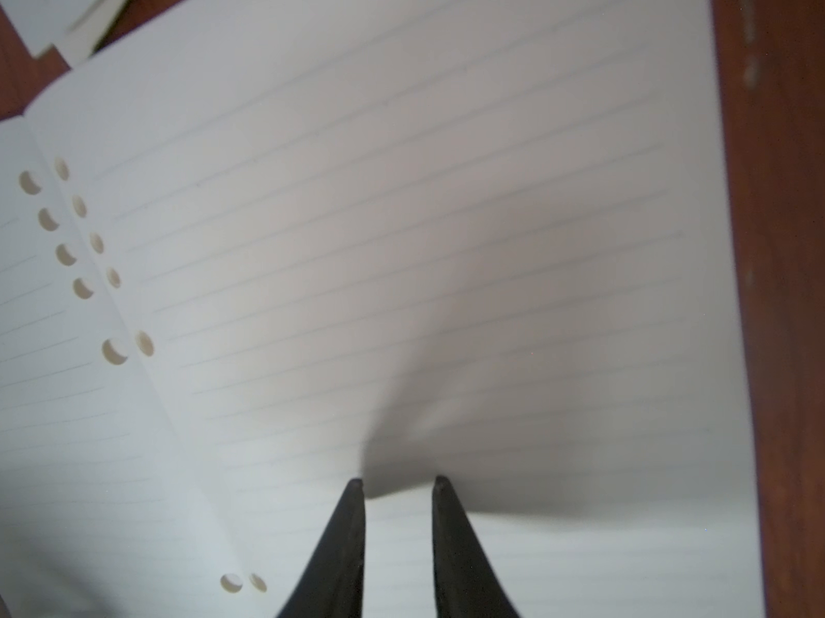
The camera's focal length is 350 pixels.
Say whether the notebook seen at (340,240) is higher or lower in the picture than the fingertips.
The notebook seen at (340,240) is higher in the picture.
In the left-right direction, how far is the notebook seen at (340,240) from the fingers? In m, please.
Roughly 0.016 m to the left for the notebook seen at (340,240).
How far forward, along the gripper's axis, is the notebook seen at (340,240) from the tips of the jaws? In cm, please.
1.8 cm from the fingertips.
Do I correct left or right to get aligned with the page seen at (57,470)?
Left, that's it.
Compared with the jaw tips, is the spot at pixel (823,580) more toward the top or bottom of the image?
The spot at pixel (823,580) is nearer the bottom of the image than the jaw tips.
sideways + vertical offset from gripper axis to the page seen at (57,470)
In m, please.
To line the gripper up with the page seen at (57,470) in its own frame, it should move 0.130 m to the left and 0.021 m down.
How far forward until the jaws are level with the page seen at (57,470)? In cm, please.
Close to 2.6 cm.
